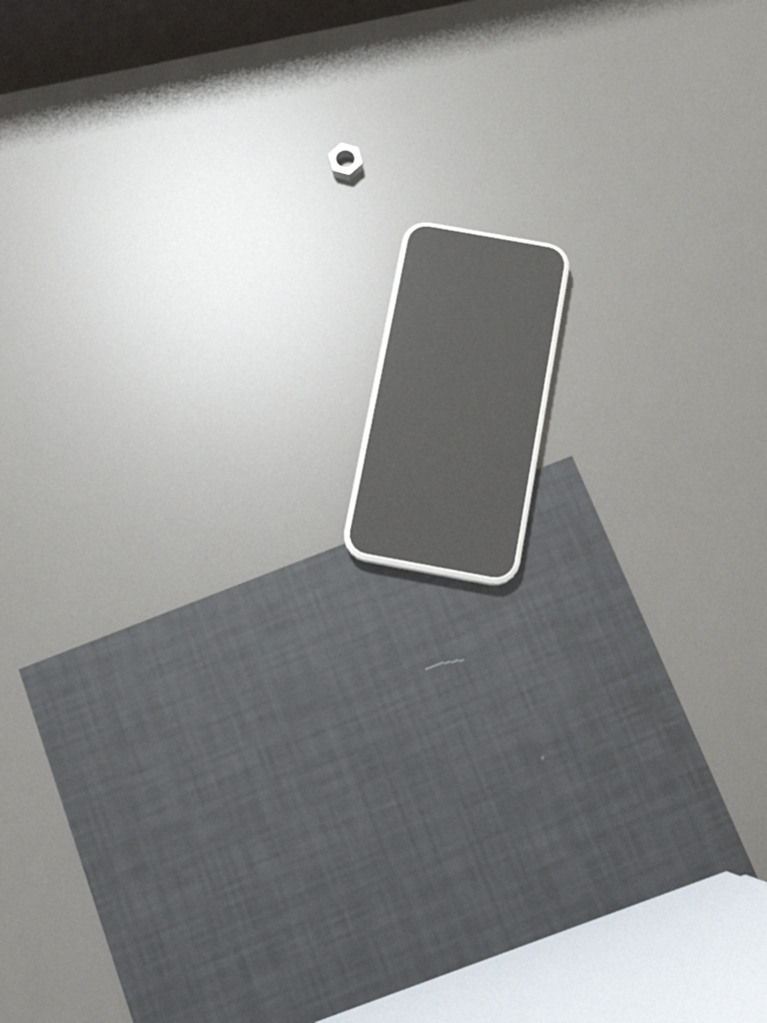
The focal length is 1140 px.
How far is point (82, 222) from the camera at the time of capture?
0.495m

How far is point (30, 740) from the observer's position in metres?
0.451

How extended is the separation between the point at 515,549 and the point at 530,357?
0.267 feet

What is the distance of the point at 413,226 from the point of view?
48.6cm

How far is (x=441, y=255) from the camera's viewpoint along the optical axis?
482mm

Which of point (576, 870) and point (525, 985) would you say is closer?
point (525, 985)

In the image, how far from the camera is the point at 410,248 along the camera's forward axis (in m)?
0.482

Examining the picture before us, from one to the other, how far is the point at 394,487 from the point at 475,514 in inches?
1.36

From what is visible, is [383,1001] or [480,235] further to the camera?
[480,235]

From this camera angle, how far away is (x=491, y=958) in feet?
1.414

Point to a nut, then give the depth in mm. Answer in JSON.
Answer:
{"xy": [345, 153], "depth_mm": 498}

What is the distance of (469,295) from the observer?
0.478m

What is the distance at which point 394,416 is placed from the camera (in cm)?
46.7

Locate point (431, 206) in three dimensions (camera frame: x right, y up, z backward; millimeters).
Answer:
(21, 133, -496)

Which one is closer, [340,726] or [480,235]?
[340,726]

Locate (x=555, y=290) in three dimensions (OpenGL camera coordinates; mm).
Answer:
(72, 93, -478)

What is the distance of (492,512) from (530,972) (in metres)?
0.172
